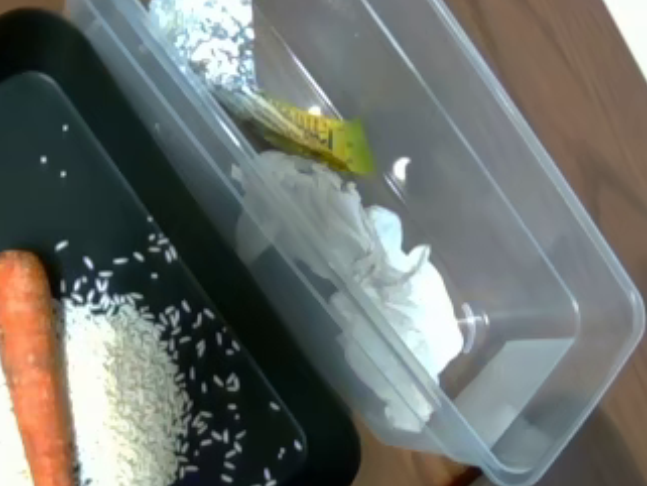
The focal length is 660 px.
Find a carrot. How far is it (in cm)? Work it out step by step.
Position in the image: (19, 293)
Edges: (11, 396), (63, 388)
Size in pixels = √((63 − 11)² + (396 − 388)²) = 53 px
Actual size ≈ 2.3 cm
Depth = focal length × actual size ÷ size in pixels = 660 × 2.3 ÷ 53 = 28.6 cm
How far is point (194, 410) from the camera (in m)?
0.342
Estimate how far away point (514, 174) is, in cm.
33.0
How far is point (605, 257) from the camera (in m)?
0.327
